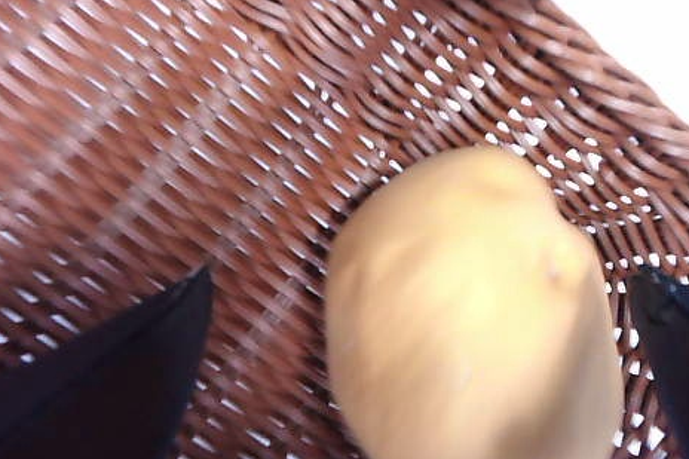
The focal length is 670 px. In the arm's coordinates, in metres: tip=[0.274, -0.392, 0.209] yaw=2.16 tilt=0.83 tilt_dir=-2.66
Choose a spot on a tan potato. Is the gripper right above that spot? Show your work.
Tan potato: pixel (472, 333)
Where the gripper would land: (415, 309)
Offset right in the picture: about 0.012 m
Offset up in the picture: about -0.006 m
Picture right, in the arm's axes = (cos(yaw), sin(yaw)) = (cos(2.16), sin(2.16)) = (-0.556, 0.831)
Picture up, in the arm's axes = (-sin(yaw), cos(yaw)) = (-0.831, -0.556)
Move = offset right * picture right + offset up * picture up = 0.012 * (-0.556, 0.831) + (-0.006) * (-0.831, -0.556) = (-0.002, 0.013) m
New position = tip + move = (0.274, -0.392) + (-0.002, 0.013) = (0.272, -0.379) m
Distance to move = sqrt((-0.002)^2 + 0.013^2) = 0.013 m
Lined up (within 0.02 m)? 0.013 < 0.02, so yes
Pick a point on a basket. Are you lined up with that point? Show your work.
Basket: pixel (132, 94)
Where the gripper would land: (415, 309)
Offset right in the picture: about -0.078 m
Offset up in the picture: about 0.064 m
Picture right, in the arm's axes = (cos(yaw), sin(yaw)) = (cos(2.16), sin(2.16)) = (-0.556, 0.831)
Picture up, in the arm's axes = (-sin(yaw), cos(yaw)) = (-0.831, -0.556)
Move = offset right * picture right + offset up * picture up = -0.078 * (-0.556, 0.831) + 0.064 * (-0.831, -0.556) = (-0.010, -0.100) m
New position = tip + move = (0.274, -0.392) + (-0.010, -0.100) = (0.264, -0.492) m
Distance to move = sqrt((-0.010)^2 + (-0.100)^2) = 0.100 m
Lined up (within 0.02 m)? 0.100 >= 0.02, so no
